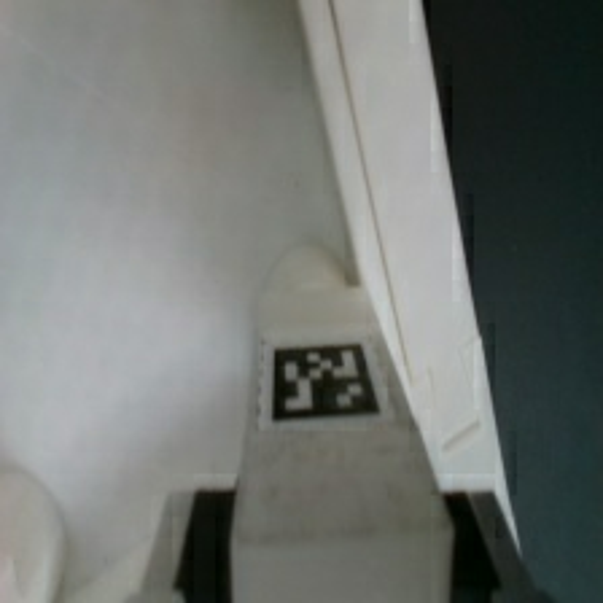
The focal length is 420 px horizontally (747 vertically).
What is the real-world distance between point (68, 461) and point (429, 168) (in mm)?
133

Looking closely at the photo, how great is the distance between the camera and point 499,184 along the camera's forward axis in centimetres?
14.2

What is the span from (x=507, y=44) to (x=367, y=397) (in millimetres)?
96

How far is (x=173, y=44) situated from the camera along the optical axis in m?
0.129

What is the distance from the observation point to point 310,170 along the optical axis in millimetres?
137

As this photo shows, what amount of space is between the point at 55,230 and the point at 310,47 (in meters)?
0.090

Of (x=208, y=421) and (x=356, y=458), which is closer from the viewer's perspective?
(x=356, y=458)

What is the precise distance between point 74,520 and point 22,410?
2.8 cm

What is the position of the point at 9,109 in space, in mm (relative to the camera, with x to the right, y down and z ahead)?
(-91, -32, 130)

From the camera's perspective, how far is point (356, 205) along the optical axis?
114mm

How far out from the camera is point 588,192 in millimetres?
144

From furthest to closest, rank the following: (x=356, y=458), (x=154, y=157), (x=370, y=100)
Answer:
(x=154, y=157) > (x=370, y=100) > (x=356, y=458)

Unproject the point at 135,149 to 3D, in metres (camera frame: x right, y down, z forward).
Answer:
(-0.053, -0.026, 0.133)

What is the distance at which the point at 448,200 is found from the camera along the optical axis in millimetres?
114

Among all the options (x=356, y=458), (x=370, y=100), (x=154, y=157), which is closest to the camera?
(x=356, y=458)

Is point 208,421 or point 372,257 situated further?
point 208,421

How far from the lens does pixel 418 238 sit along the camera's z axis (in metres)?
0.116

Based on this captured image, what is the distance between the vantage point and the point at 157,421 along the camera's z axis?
15.0cm

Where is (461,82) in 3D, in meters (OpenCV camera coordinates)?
(0.050, -0.038, 0.136)

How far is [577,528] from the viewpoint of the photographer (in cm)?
16.8

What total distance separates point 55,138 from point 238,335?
6.6cm

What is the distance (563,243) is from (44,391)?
18.1cm

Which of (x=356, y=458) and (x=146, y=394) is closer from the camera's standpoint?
(x=356, y=458)
